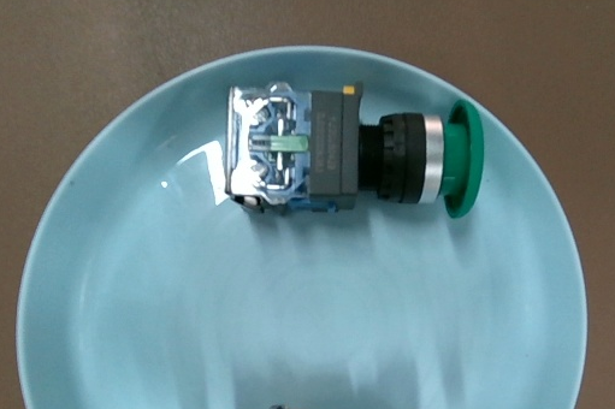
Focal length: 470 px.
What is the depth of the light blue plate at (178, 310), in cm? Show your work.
Physical size ≈ 18.3 cm
Edge pixels: (20, 298), (584, 302)
Apparent size = sqrt((584 - 20)^2 + (302 - 298)^2) = 564 px
Distance = focal length * physical size / apparent size = 470 * 18.3 / 564 = 15.2 cm
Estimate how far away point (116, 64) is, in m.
0.16
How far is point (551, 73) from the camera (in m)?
0.18
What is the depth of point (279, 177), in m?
0.14
